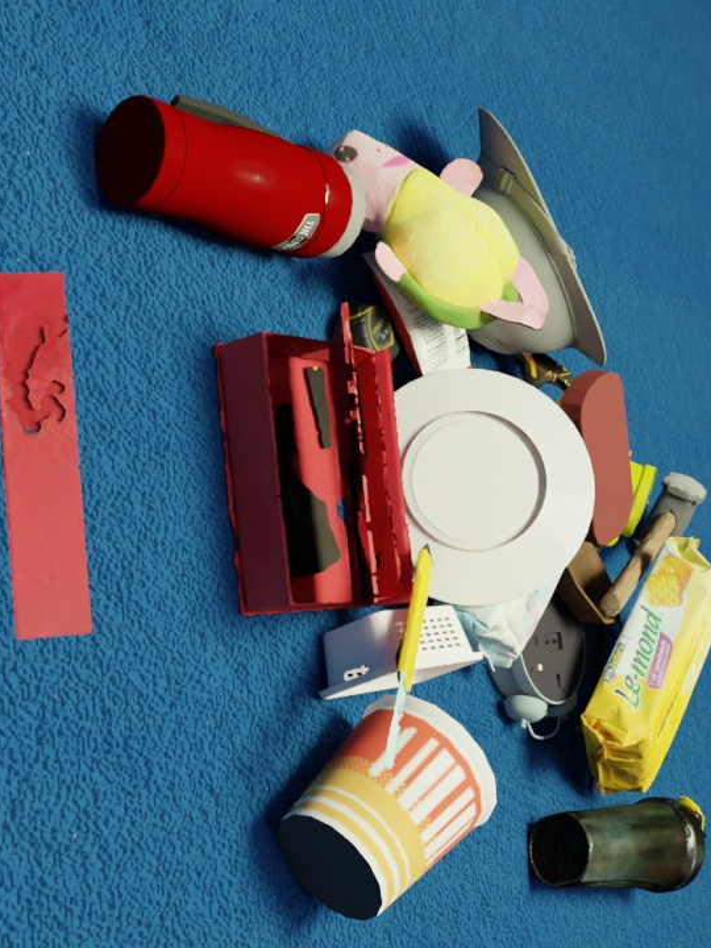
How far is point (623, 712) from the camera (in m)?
1.303
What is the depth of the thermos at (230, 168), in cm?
90.1
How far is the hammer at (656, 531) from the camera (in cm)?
127.9
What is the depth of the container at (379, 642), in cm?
96.3
